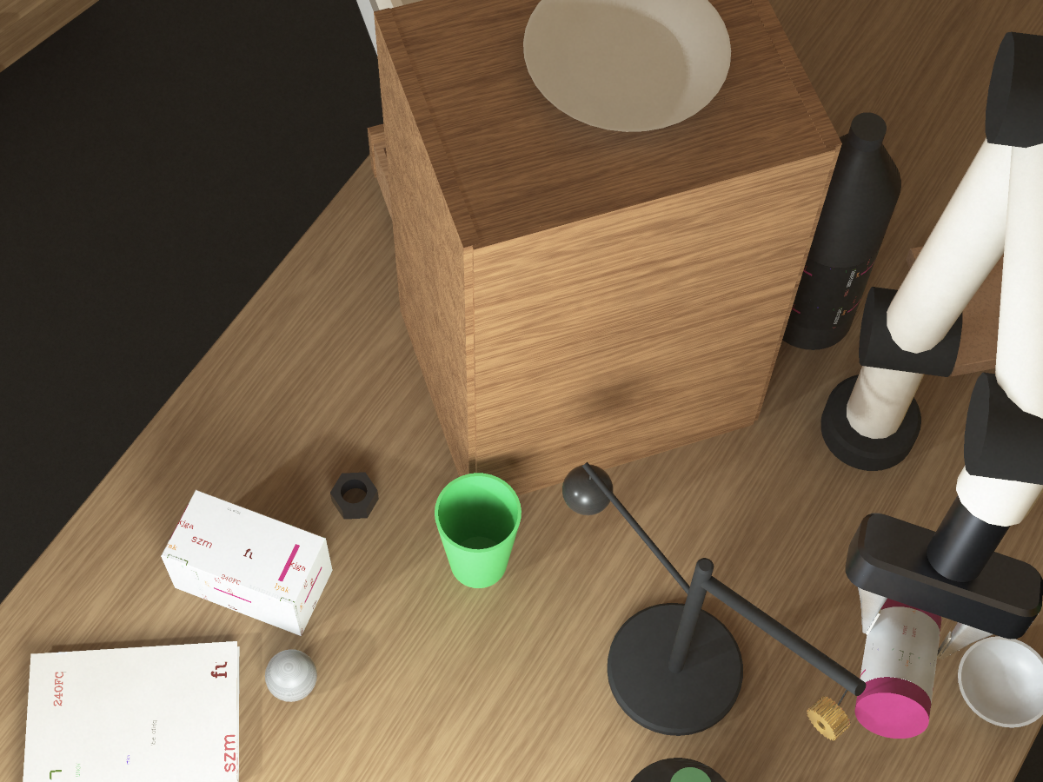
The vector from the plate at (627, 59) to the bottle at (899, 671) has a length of fifty centimetres.
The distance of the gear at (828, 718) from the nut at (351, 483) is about fifty-four centimetres.
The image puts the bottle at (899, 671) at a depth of one hundred thirty centimetres.
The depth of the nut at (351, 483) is one hundred sixty-four centimetres.
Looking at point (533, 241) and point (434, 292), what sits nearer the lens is point (533, 241).
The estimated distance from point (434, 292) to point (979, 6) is eighty-three centimetres.
